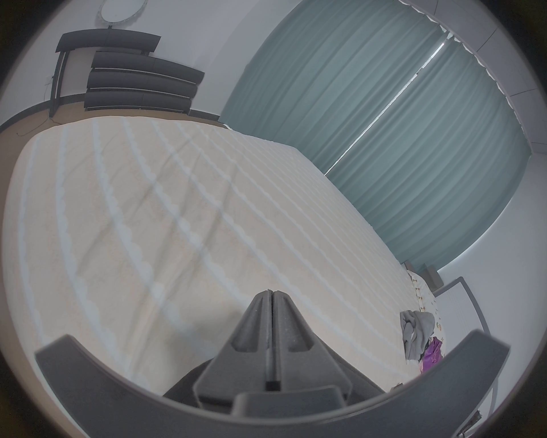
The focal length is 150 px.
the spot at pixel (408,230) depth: 1.180 metres
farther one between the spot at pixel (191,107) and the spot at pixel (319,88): the spot at pixel (191,107)
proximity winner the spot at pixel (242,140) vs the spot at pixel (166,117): the spot at pixel (242,140)
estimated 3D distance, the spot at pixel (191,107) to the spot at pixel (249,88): 0.760 metres
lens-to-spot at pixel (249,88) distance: 1.403 metres
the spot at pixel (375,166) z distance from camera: 1.139 metres
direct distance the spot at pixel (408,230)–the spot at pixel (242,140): 1.694 metres
